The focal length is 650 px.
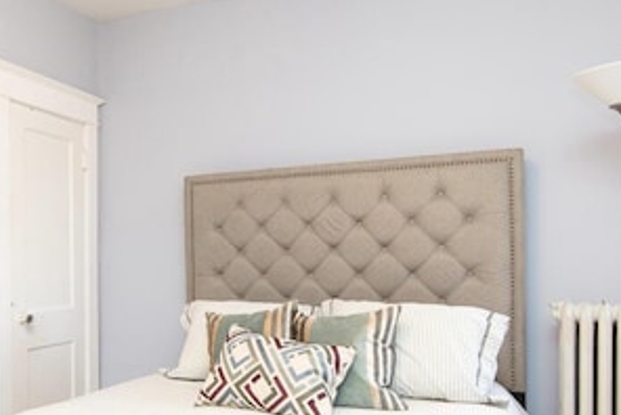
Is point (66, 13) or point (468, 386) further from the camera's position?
point (66, 13)

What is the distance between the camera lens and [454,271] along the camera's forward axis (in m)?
2.92

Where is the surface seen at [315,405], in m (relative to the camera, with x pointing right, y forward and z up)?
(0.01, 1.96, -0.61)

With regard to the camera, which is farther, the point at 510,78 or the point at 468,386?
the point at 510,78

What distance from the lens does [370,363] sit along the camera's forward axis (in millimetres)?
2229

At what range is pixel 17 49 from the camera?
3095 millimetres

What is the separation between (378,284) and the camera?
3011 millimetres

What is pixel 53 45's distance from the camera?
11.0 ft

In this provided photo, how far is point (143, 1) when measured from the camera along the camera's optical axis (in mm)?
3523

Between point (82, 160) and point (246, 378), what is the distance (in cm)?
196

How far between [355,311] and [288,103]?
1224mm

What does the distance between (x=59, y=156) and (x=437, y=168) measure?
1.89m

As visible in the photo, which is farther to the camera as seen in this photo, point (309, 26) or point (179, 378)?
point (309, 26)

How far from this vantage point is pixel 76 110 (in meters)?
3.47

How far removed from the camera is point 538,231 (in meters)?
2.98

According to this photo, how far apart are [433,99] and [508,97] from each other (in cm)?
31

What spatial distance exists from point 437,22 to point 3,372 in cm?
256

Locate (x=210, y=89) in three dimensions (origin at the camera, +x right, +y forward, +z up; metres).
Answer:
(-0.54, 3.50, 0.61)

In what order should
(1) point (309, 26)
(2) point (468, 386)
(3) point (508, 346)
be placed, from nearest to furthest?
(2) point (468, 386)
(3) point (508, 346)
(1) point (309, 26)

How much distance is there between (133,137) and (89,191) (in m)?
0.39

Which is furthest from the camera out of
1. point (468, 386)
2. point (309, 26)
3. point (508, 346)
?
point (309, 26)

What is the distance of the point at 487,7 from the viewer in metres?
3.14

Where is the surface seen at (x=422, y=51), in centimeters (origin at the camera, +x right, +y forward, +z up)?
(49, 320, 69)
